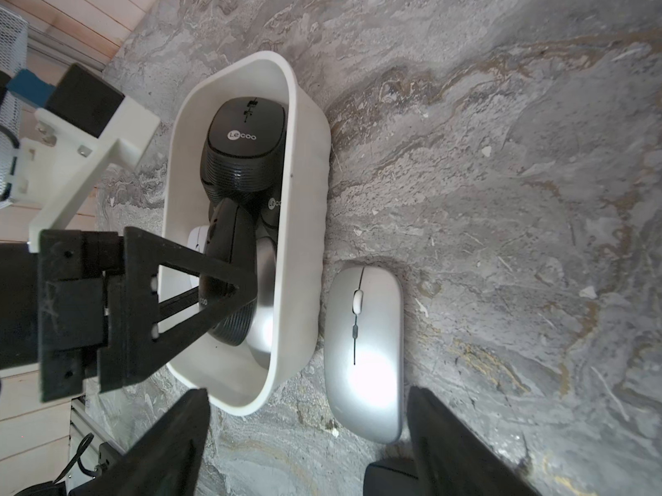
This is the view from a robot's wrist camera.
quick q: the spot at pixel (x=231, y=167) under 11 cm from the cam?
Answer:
no
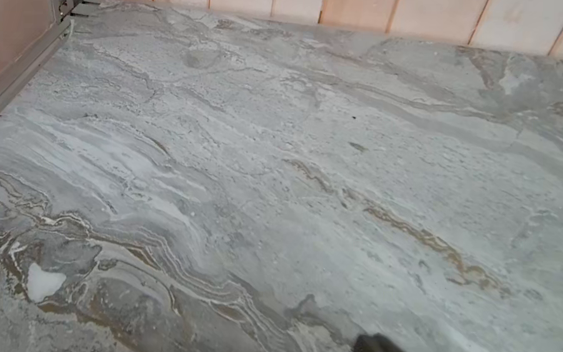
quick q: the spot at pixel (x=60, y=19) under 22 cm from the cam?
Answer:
no
